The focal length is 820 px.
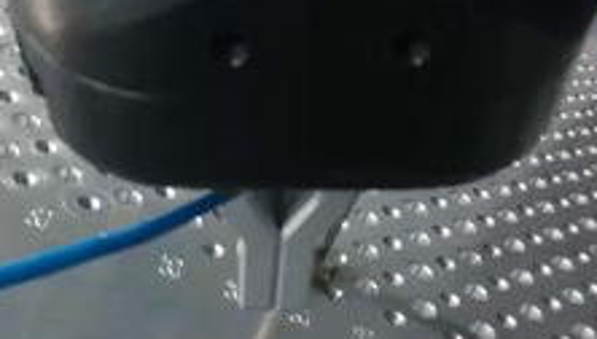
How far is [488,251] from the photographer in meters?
0.307

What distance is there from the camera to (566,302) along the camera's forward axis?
298 millimetres

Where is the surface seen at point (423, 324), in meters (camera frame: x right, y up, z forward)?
(0.039, -0.048, 0.255)

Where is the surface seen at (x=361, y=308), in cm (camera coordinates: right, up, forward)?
(1.9, -4.2, 24.9)

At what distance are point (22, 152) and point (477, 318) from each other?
0.505ft

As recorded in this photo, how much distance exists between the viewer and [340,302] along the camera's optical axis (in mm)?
247

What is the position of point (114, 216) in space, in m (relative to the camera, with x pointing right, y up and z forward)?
(-0.054, -0.014, 0.238)

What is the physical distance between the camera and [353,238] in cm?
27.9

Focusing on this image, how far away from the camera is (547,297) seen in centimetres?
29.7

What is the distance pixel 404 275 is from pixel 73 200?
11.0cm

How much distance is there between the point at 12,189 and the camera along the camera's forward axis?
0.229 metres

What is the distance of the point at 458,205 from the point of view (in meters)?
0.327

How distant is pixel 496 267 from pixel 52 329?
0.553ft

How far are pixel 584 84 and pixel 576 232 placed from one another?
0.195m

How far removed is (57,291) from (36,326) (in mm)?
14

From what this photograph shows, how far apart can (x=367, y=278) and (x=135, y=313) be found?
0.084 meters

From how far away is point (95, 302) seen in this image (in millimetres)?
205

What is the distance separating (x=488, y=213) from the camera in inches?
13.02
